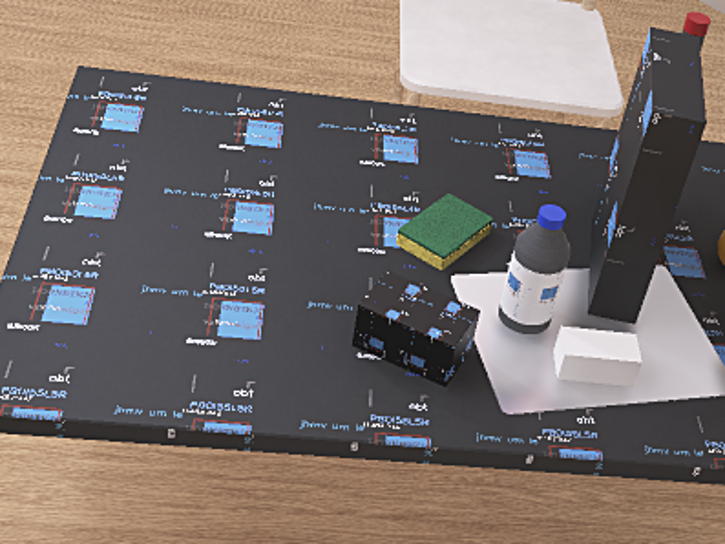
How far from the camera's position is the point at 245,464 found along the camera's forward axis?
2.161 metres

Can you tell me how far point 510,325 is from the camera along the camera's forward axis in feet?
4.723

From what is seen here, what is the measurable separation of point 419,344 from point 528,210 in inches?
14.38

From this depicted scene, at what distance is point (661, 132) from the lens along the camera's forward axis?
1302mm

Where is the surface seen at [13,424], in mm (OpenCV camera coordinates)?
(-344, 151, 1267)

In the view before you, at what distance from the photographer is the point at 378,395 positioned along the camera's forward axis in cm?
133.7

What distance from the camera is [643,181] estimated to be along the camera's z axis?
1.345m

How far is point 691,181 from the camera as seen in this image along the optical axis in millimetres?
1730

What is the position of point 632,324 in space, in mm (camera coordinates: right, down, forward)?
(327, 63, 1475)

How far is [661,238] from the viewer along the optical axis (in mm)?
1388

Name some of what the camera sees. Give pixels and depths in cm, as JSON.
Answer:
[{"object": "box", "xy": [645, 174], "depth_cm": 133.9}, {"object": "sponge", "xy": [444, 230], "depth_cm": 153.0}, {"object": "bottle", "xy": [535, 272], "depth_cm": 137.9}]

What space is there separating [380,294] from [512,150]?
45.8cm

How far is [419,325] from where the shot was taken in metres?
1.334
